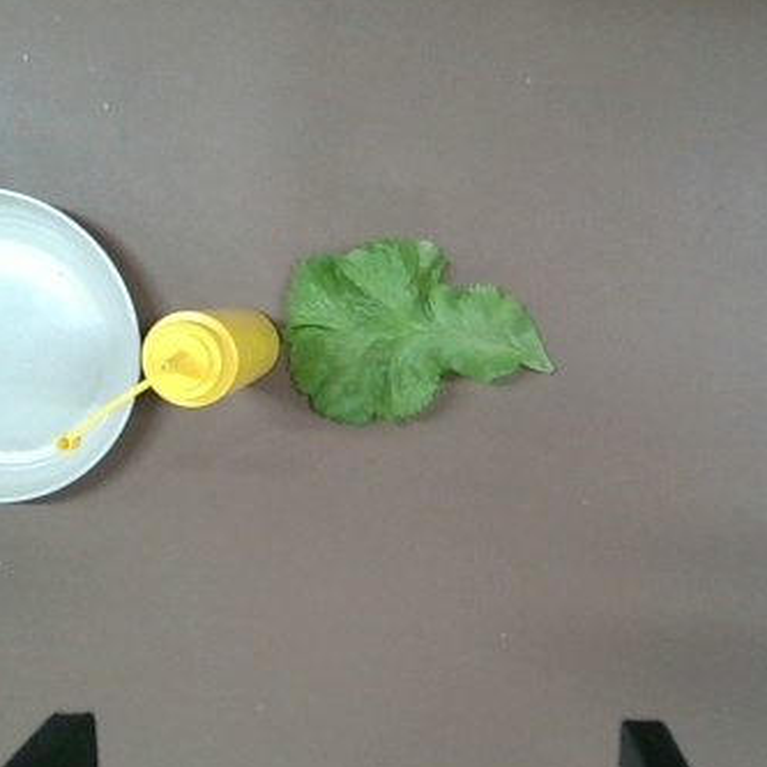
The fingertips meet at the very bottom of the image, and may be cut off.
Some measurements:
How distant is the lettuce leaf from the gripper fingertips?
Options: 12.8 centimetres | 41.8 centimetres | 23.1 centimetres
41.8 centimetres
